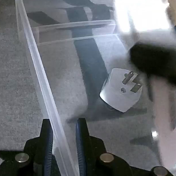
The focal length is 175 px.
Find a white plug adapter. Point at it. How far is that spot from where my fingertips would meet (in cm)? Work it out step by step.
Where the fingertips would meet: pixel (65, 125), depth ≈ 13.1 cm
White plug adapter: pixel (117, 92), depth ≈ 16.2 cm
Forward = object depth - fingertip depth = 16.2 - 13.1 = 3.1 cm
Right of the fingertips ≈ 5.1 cm
Down from the fingertips ≈ -2.2 cm
Straight-line distance = sqrt(forward^2 + right^2 + down^2) = sqrt(3.1^2 + 5.1^2 + (-2.2)^2) = 6.4 cm
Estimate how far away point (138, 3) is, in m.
0.08
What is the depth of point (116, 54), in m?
0.23
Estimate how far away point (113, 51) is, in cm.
23.4
